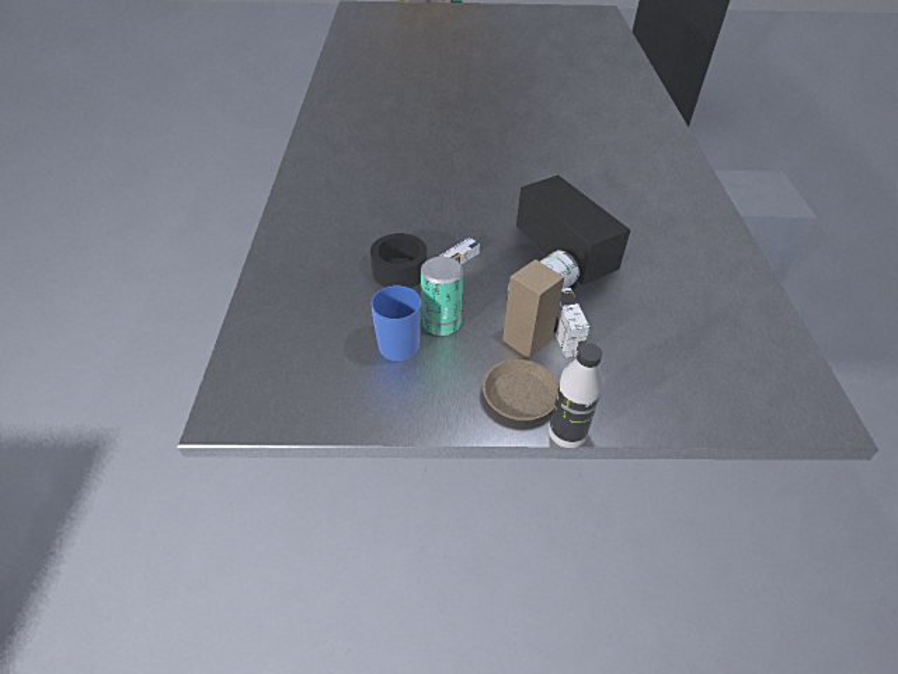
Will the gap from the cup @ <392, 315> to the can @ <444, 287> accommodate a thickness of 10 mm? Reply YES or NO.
YES
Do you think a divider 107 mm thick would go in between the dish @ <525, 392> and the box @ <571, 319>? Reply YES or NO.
NO
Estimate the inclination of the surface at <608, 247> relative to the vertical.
1°
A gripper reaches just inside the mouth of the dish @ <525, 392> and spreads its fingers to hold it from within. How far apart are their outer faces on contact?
109 mm
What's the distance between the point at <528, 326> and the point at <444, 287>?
144 mm
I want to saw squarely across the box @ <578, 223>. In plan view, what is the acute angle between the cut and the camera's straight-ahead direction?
59°
